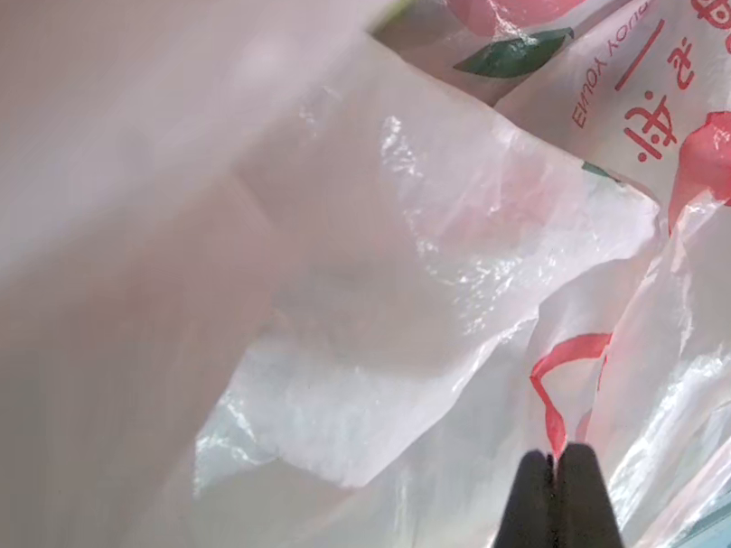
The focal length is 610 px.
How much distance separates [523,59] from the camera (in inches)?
6.40

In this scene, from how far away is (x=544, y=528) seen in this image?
79 millimetres

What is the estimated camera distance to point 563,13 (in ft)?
0.510

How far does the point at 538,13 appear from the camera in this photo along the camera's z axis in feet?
0.507

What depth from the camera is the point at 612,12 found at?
0.158 meters
